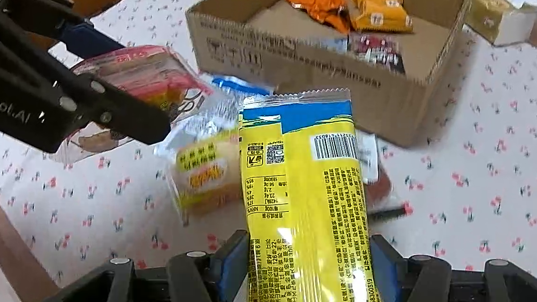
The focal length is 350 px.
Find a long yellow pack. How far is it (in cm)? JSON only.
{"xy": [310, 260], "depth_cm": 13.2}
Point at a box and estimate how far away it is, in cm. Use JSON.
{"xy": [501, 23], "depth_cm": 40.7}
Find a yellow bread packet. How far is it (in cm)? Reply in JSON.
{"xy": [381, 8], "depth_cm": 40.2}
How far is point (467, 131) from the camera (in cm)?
32.9
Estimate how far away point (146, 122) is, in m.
0.135
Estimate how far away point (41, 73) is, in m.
0.091
